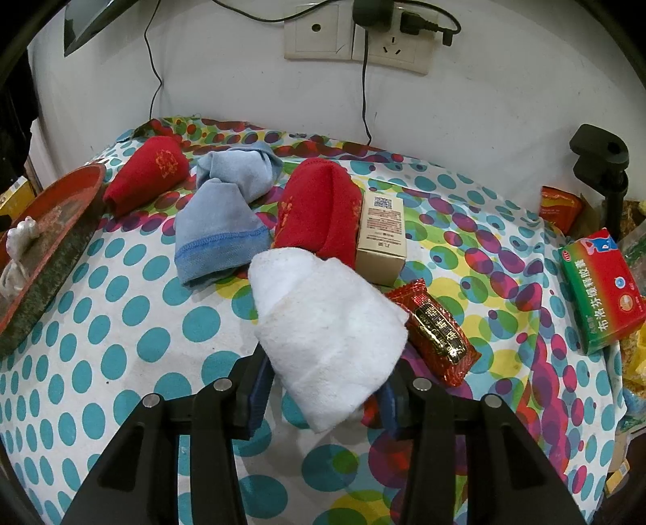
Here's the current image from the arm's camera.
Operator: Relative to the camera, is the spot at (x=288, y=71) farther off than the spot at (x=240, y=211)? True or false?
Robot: True
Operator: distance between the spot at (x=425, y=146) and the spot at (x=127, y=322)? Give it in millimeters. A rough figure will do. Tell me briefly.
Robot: Roughly 337 millimeters.
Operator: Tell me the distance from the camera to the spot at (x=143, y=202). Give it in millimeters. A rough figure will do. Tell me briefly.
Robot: Its depth is about 202 millimeters.
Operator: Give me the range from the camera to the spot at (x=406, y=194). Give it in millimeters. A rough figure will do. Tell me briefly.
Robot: 221 millimeters or so.
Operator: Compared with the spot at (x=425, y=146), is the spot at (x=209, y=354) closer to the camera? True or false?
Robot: True
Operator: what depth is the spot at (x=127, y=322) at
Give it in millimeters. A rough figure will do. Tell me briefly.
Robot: 126 millimeters from the camera.
